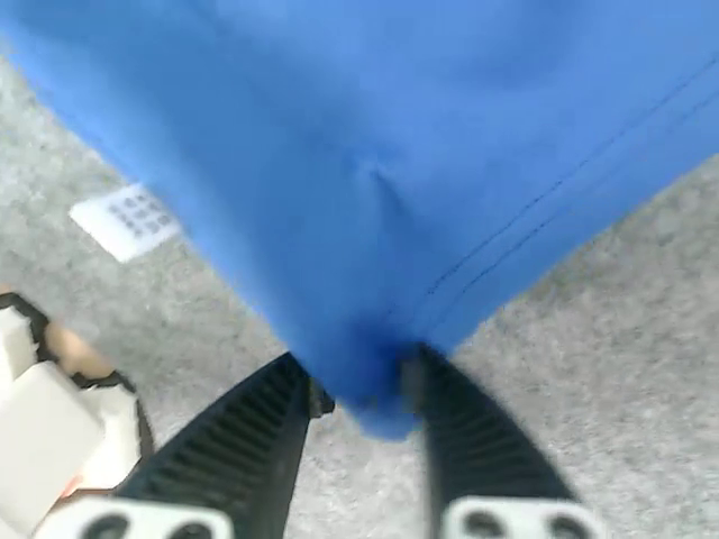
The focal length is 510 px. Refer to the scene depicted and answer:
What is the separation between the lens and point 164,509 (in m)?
0.074

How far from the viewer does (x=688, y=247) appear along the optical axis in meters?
0.146

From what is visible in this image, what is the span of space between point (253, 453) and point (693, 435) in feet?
0.537

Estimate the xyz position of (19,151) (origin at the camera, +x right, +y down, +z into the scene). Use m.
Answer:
(-0.122, -0.041, 0.175)

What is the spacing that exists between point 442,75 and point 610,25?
3.8cm

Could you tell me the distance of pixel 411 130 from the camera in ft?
0.418

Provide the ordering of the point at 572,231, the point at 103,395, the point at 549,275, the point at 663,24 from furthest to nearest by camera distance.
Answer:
the point at 103,395 > the point at 549,275 > the point at 572,231 > the point at 663,24

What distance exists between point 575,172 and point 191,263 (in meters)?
0.133

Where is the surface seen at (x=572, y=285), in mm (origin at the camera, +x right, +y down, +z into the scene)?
(63, 5, 160)

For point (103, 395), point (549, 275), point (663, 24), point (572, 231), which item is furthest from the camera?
point (103, 395)

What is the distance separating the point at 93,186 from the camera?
177mm

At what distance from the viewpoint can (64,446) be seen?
0.210 m

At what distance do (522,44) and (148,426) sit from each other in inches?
8.84

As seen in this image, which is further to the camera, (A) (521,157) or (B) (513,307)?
(B) (513,307)

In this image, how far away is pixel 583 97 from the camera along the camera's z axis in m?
0.119

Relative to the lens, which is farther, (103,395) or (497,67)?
(103,395)

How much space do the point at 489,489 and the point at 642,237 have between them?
99 mm

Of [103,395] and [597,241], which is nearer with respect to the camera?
[597,241]

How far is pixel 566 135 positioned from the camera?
0.124 meters

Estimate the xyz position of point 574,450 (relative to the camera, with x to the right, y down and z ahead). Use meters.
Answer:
(0.078, 0.069, 0.195)

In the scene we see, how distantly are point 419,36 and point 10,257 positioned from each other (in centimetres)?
18.4

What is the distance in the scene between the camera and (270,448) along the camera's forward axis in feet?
0.308

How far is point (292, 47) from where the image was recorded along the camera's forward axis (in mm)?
122
